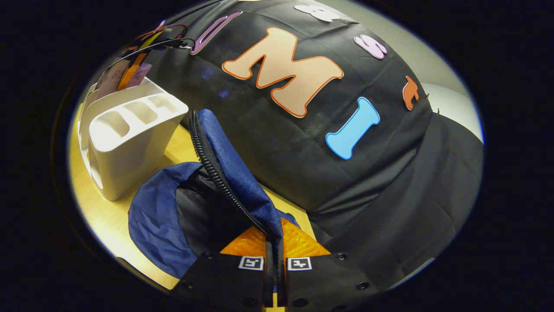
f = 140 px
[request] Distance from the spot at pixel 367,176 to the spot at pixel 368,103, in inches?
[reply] roughly 15.3 inches
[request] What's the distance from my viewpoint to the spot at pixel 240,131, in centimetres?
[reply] Estimated at 49.0 centimetres.
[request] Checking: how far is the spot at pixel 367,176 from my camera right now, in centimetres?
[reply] Around 58.1 centimetres.
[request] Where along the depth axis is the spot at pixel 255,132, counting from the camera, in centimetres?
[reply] 49.2 centimetres from the camera.
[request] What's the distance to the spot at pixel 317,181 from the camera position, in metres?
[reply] The depth is 0.579 metres.
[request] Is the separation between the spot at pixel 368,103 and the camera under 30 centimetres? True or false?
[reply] false
